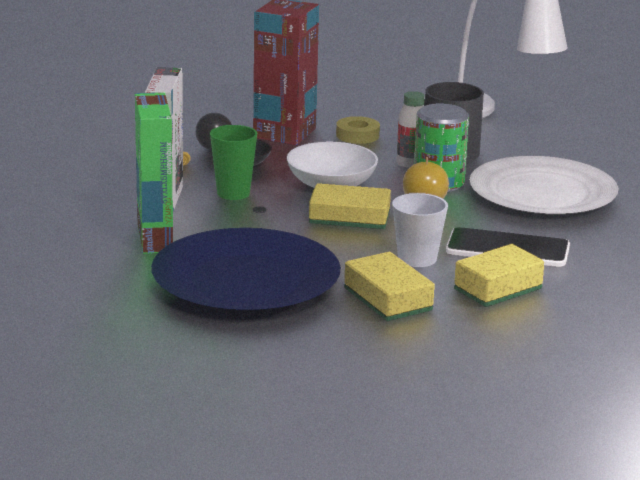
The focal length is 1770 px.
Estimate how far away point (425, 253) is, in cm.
228.9
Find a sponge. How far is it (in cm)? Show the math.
Position in the image: (498, 275)
Edge pixels: (455, 288), (543, 261)
Span in the image = sqrt((543 - 455)^2 + (288 - 261)^2) = 92 px
Physical span ≈ 11.6 cm
Distance from the camera = focal length * physical span / span in the image = 1770 * 11.6 / 92 = 223.2 cm
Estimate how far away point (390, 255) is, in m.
2.242
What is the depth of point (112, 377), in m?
2.015
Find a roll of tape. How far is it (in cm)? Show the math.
Position in the image: (357, 130)
Edge pixels: (336, 130), (379, 130)
Span in the image = 379 - 336 = 43 px
Physical span ≈ 6.5 cm
Distance from the camera = focal length * physical span / span in the image = 1770 * 6.5 / 43 = 267.6 cm
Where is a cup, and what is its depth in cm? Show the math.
Position in the image: (233, 160)
Edge pixels: (233, 125), (233, 199)
Span in the image = 199 - 125 = 74 px
Physical span ≈ 10.6 cm
Distance from the camera = focal length * physical span / span in the image = 1770 * 10.6 / 74 = 253.5 cm
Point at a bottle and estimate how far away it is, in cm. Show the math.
Position in the image: (408, 128)
Edge pixels: (401, 165), (414, 91)
Span in the image = sqrt((414 - 401)^2 + (165 - 91)^2) = 75 px
Physical span ≈ 11.2 cm
Distance from the camera = focal length * physical span / span in the image = 1770 * 11.2 / 75 = 264.3 cm
